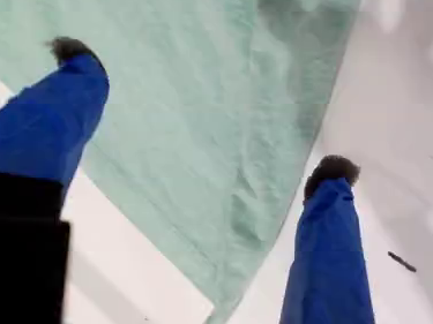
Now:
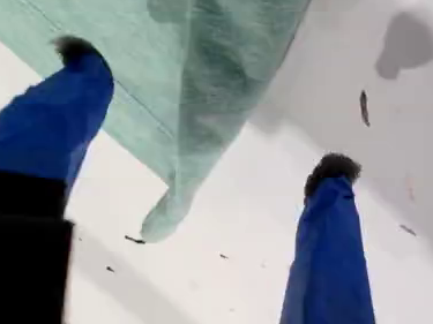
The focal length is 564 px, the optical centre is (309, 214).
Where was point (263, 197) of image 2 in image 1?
[283, 295]
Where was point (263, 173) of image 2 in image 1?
[282, 277]
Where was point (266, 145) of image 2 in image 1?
[283, 257]
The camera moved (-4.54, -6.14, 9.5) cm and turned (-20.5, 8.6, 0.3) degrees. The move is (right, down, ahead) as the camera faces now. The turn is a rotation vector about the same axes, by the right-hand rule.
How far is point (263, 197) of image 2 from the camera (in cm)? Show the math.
Match in image 1: (283, 295)
Lens distortion: small
Corrected for the turn = (283, 295) rotated by (20.5, -8.6, -0.3) degrees = (195, 90)
Parallax in y = 90 − 197 = -107 px
Pixels from centre = 90 − 214 = -124 px
Depth = (focal length × move down − pixels from centre × move ahead) ÷ parallax = (564 × (-6.14) − (-124) × 9.5) ÷ (-107) = (-3462.96 − (-1178)) ÷ (-107) = -2284.96 ÷ (-107) = 21.4 cm
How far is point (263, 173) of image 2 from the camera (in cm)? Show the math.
Match in image 1: (282, 277)
Lens distortion: small
Corrected for the turn = (282, 277) rotated by (20.5, -8.6, -0.3) degrees = (193, 71)
Parallax in y = 71 − 173 = -102 px
Pixels from centre = 71 − 214 = -143 px
Depth = (focal length × move down − pixels from centre × move ahead) ÷ parallax = (564 × (-6.14) − (-143) × 9.5) ÷ (-102) = (-3462.96 − (-1358.5)) ÷ (-102) = -2104.46 ÷ (-102) = 20.6 cm
